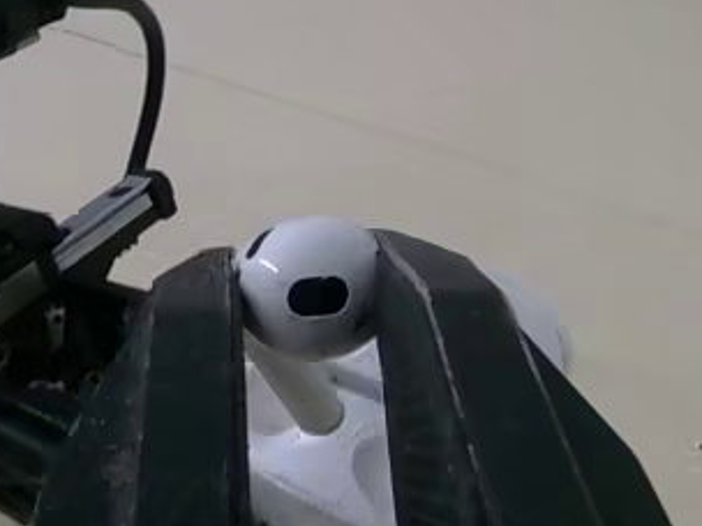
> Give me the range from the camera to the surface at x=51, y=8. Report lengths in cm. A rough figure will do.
The depth is 20 cm.
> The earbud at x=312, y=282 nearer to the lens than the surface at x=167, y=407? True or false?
false
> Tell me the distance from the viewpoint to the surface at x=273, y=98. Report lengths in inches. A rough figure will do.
Looks like 18 in.
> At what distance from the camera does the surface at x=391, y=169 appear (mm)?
About 399 mm from the camera.
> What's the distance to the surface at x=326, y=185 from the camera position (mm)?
The surface at x=326, y=185 sits about 402 mm away.
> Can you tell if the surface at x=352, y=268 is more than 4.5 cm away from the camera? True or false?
true
